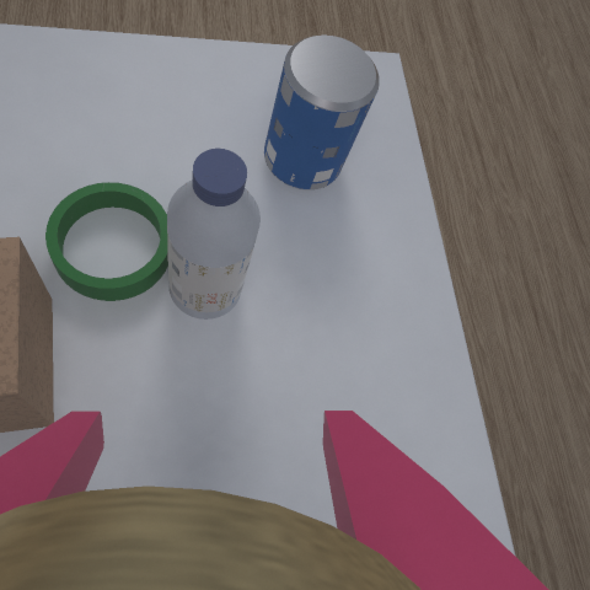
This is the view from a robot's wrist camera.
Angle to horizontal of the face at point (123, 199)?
~89°.

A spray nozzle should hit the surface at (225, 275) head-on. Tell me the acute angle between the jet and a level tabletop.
~0°.

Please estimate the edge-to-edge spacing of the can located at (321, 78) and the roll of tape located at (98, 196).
~4 inches.

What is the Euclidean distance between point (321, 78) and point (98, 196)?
~8 inches.

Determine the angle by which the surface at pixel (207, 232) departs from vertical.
~28°.

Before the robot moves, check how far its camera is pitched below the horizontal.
~64°.

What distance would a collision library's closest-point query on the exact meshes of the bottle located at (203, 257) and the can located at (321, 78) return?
~4 inches.

